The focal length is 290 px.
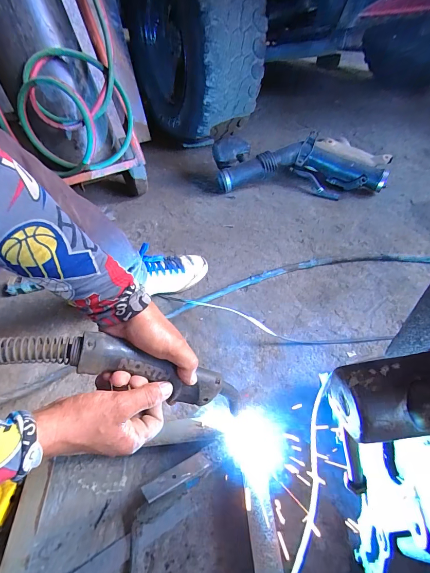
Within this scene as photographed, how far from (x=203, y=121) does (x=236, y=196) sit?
326 millimetres

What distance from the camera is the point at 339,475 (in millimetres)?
446

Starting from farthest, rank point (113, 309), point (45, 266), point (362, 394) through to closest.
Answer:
point (113, 309), point (45, 266), point (362, 394)

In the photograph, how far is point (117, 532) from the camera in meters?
0.429

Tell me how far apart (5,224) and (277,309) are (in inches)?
22.35

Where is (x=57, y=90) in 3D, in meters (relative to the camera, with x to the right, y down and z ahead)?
(-0.363, -0.451, 0.671)

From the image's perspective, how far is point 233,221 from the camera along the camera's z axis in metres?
0.921

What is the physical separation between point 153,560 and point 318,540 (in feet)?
0.775

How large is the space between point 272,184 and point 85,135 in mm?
624

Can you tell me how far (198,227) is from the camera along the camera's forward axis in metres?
0.921

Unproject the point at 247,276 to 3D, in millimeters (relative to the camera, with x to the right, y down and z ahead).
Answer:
(84, -24, 751)

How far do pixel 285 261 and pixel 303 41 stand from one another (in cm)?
91.4

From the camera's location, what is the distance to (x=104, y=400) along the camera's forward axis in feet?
0.954

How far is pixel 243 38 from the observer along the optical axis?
2.821 ft

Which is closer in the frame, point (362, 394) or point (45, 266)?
point (362, 394)

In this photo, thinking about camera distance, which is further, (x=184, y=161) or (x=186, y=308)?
(x=184, y=161)

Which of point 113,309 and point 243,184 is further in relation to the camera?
point 243,184

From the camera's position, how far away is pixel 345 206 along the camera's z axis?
954mm

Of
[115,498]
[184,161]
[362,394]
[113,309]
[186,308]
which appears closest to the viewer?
[362,394]

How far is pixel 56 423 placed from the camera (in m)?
0.268

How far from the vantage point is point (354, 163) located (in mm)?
993

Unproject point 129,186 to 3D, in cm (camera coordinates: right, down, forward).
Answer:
(-33.1, -38.9, 113.6)

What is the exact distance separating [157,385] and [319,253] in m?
0.647
